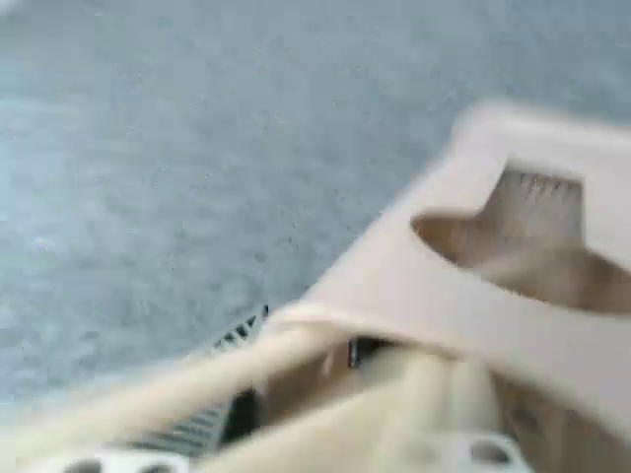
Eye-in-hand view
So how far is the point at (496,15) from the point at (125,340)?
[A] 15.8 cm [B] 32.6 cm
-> [B]
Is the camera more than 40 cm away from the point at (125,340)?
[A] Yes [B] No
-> [B]
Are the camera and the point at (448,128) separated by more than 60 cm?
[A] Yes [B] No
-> [B]
